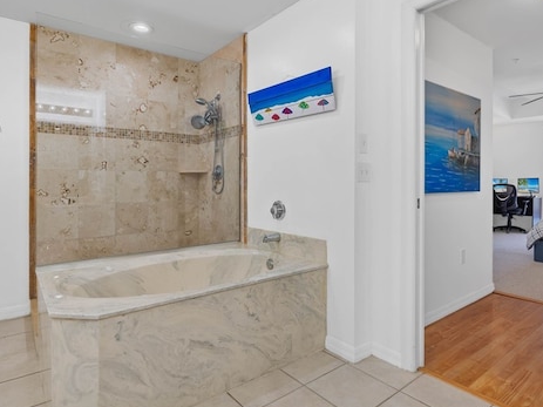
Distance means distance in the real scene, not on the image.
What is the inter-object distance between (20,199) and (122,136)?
35.7 inches

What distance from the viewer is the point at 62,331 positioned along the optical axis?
1505 mm

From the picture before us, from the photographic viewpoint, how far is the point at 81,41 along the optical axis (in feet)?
8.94

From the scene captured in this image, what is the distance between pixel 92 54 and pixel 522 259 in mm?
5337

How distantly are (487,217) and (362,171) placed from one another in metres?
1.81

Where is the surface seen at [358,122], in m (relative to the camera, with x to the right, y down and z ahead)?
(0.51, -0.48, 2.06)

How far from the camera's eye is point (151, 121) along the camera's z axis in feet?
10.1

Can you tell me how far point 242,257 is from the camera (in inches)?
106

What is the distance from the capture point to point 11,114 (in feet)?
9.07

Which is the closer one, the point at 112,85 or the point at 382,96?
the point at 382,96

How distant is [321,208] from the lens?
228 centimetres

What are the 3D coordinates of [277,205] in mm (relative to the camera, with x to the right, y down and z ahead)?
(47, 14, 2623)

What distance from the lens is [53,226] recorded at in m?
2.70

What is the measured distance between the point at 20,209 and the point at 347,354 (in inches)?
104

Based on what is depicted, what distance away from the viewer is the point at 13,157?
279 cm

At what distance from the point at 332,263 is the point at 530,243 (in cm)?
374

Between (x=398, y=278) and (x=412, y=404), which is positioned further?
(x=398, y=278)

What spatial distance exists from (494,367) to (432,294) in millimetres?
675

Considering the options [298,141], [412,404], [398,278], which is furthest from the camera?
[298,141]

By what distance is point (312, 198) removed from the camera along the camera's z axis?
7.71ft

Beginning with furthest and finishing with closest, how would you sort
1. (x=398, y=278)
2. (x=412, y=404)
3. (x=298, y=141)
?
(x=298, y=141)
(x=398, y=278)
(x=412, y=404)

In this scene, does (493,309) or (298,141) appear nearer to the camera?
(298,141)

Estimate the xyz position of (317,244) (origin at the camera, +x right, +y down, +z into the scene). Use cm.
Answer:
(30, 26, 233)
